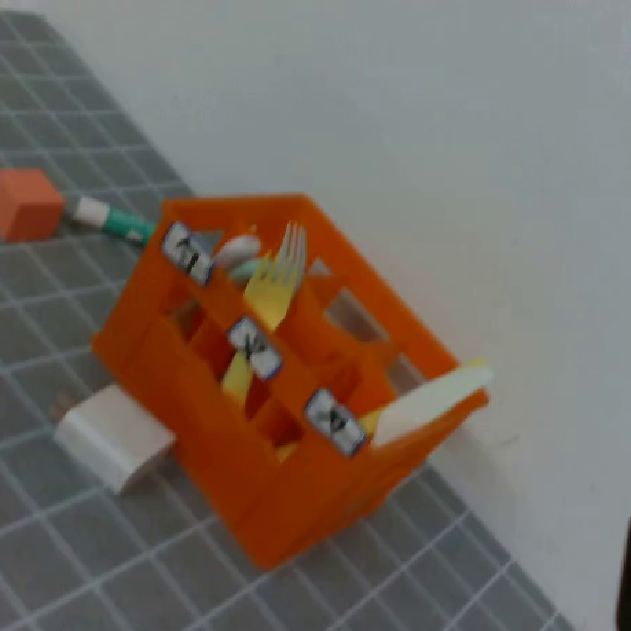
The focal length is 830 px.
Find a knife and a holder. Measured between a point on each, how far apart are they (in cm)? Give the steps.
Knife: at (429, 402), depth ≈ 45.0 cm
Holder: at (268, 455), depth ≈ 46.4 cm
Difference across the image ≈ 9.4 cm
Depth difference = 46.4 - 45.0 = 1.4 cm
Distance = √(difference across the image² + depth difference²) = √(9.4² + 1.4²) = 9.5 cm
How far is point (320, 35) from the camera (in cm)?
65.1
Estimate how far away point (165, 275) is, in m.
0.486
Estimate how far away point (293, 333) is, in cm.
46.5
